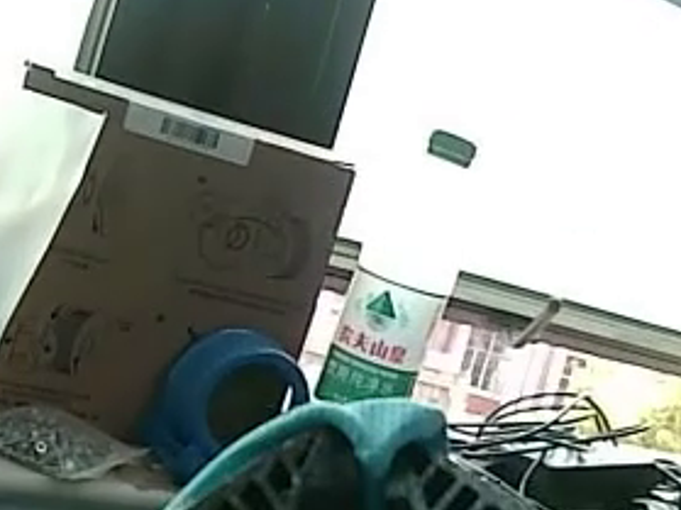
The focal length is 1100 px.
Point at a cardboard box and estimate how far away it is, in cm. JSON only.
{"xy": [196, 230], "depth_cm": 65.0}
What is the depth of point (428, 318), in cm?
71.3
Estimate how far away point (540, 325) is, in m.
1.15
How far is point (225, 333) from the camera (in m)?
0.65
